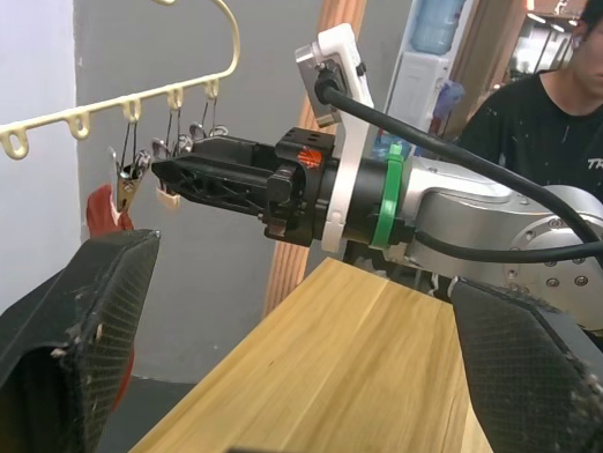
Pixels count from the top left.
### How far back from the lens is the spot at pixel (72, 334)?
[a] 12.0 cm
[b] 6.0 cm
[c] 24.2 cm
[b]

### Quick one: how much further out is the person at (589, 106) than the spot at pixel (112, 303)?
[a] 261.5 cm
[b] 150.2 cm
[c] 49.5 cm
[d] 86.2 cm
[d]

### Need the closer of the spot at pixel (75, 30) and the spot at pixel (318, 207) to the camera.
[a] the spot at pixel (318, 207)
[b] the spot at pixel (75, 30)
[a]

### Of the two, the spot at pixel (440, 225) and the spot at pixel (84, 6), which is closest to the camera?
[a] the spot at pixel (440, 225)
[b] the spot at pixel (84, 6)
[a]

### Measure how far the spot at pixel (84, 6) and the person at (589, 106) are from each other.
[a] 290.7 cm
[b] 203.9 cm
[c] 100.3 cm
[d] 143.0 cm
[c]

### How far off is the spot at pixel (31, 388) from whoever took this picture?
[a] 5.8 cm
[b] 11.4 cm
[a]

